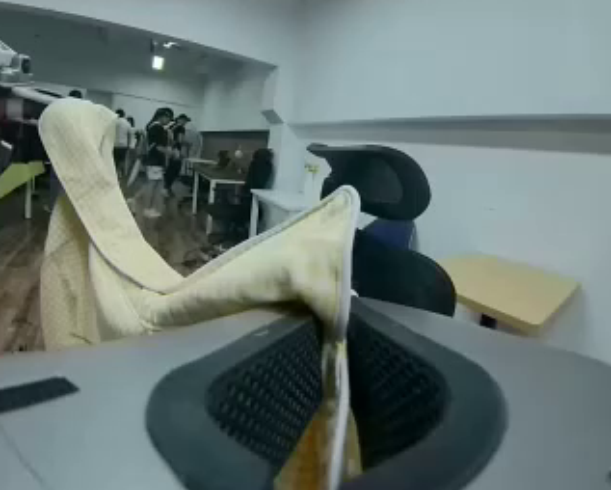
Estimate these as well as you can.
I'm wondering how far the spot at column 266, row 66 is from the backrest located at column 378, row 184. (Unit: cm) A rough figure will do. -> ~313 centimetres
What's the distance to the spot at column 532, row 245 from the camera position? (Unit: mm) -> ~1239 millimetres
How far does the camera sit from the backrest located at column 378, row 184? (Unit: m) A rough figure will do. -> ~0.56 metres
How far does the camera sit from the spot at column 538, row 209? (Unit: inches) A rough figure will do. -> ~46 inches
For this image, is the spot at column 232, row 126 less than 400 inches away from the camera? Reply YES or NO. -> YES
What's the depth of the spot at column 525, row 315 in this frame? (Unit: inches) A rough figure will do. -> ~32 inches
